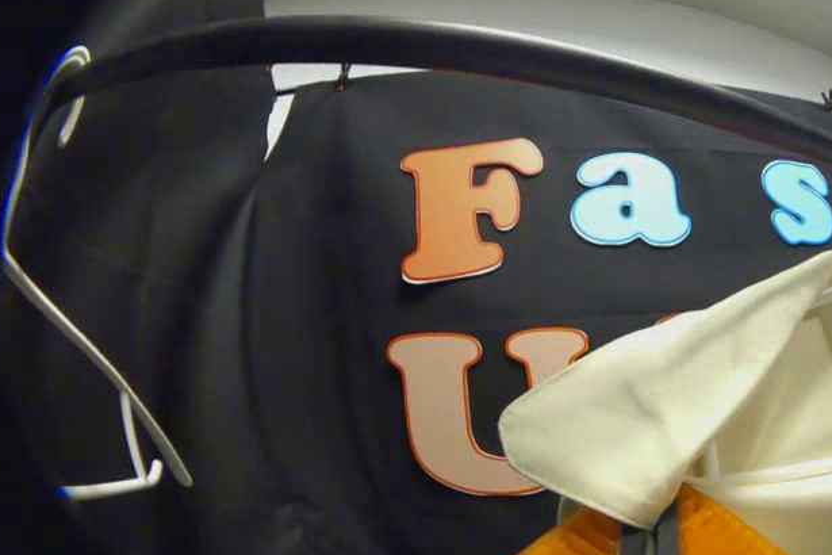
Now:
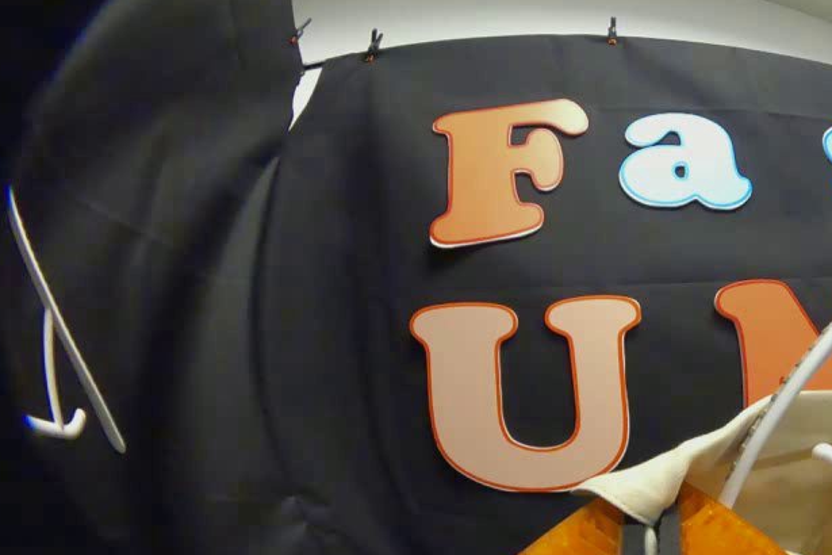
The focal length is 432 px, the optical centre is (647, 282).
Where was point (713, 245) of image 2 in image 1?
[654, 280]
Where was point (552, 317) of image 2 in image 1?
[511, 346]
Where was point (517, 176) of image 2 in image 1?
[478, 216]
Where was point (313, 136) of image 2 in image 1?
[287, 167]
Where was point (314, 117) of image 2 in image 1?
[288, 147]
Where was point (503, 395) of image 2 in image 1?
[471, 414]
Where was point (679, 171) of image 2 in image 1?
[625, 210]
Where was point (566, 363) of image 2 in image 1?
[524, 386]
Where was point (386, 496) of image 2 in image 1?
[369, 502]
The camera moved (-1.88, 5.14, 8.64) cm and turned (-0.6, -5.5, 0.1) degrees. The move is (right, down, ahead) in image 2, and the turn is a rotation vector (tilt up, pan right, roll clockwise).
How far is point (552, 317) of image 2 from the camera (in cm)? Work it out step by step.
Match in image 1: (511, 346)
Lens distortion: too large to triangulate
Depth by eye ≈ 58.9 cm
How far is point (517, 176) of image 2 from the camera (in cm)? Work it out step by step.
Match in image 1: (478, 216)
Lens distortion: too large to triangulate
Depth by eye ≈ 64.6 cm
